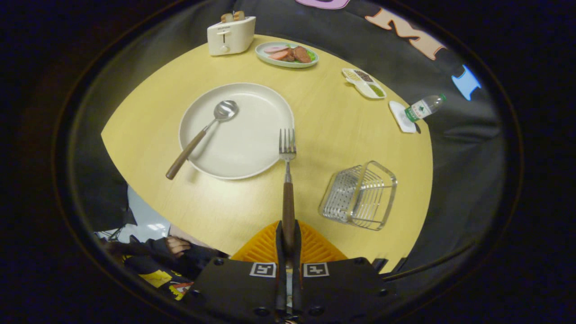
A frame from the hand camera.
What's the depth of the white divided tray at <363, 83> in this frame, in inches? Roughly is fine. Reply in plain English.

The distance between the lens and the white divided tray at <363, 83> is 15 in.

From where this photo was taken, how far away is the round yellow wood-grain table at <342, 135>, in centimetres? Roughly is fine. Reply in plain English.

Along the camera's viewing axis, the round yellow wood-grain table at <342, 135> is 31 cm out.

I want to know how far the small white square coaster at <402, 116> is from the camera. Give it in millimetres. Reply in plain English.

Relative to the camera, the small white square coaster at <402, 116> sits at a depth of 385 mm.

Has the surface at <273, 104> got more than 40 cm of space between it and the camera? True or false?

false

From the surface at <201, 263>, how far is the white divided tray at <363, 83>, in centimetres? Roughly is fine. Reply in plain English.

The Euclidean distance from the surface at <201, 263> to the white divided tray at <363, 83> measures 85 cm.

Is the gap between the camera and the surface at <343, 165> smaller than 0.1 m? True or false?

false

